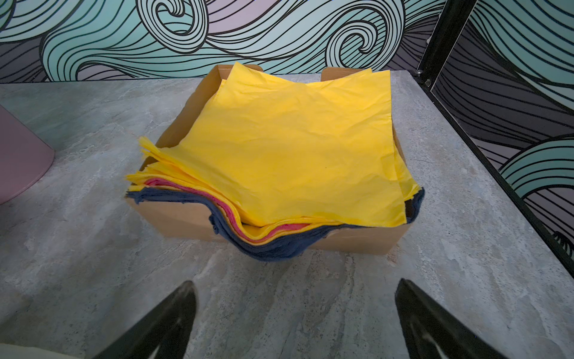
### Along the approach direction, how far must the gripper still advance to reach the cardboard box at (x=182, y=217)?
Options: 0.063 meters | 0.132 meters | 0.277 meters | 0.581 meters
0.063 meters

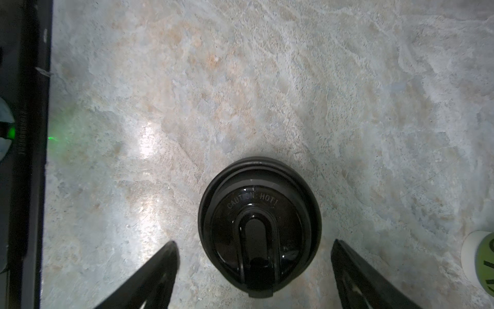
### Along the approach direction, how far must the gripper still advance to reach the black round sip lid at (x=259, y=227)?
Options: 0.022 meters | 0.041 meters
0.022 meters

